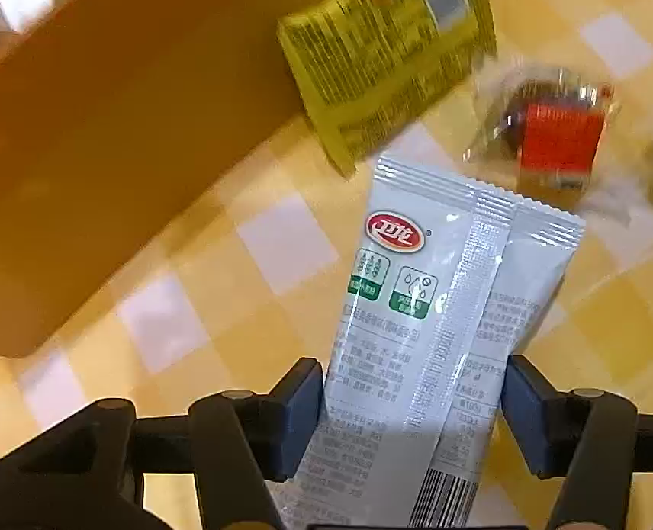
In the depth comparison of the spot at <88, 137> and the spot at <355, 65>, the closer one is the spot at <88, 137>.
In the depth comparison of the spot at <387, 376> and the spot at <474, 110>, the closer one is the spot at <387, 376>.
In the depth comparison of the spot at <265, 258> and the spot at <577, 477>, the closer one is the spot at <577, 477>.
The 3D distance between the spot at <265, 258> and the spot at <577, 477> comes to 16 centimetres.
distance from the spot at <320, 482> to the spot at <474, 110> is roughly 15 centimetres
